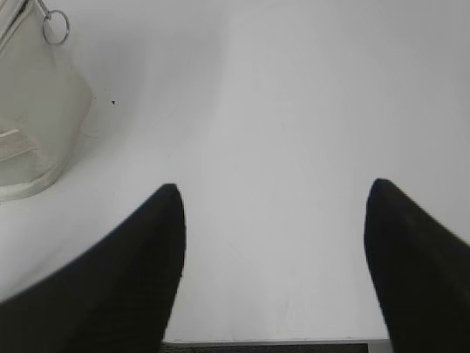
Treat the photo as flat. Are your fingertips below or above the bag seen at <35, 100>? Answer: Below.
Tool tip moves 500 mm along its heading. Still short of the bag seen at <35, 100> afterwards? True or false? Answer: False.
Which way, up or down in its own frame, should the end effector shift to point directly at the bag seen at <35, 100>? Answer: Down.
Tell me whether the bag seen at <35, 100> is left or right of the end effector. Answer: Left.
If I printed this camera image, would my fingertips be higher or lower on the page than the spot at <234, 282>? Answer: Higher.
